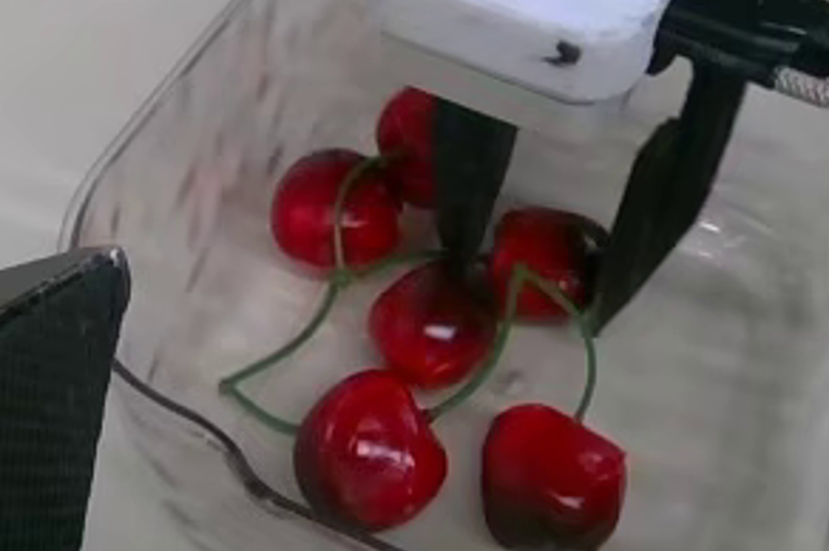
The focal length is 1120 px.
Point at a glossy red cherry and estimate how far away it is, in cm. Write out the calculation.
Location: (432, 328)
Edges: (391, 284), (476, 368)
Apparent span = √((476 − 391)² + (368 − 284)²) = 120 px
Actual span ≈ 2.6 cm
Depth = focal length × actual span / apparent span = 1120 × 2.6 / 120 = 24.3 cm
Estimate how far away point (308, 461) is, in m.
0.23
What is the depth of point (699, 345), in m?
0.27
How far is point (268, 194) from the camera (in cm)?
28.0
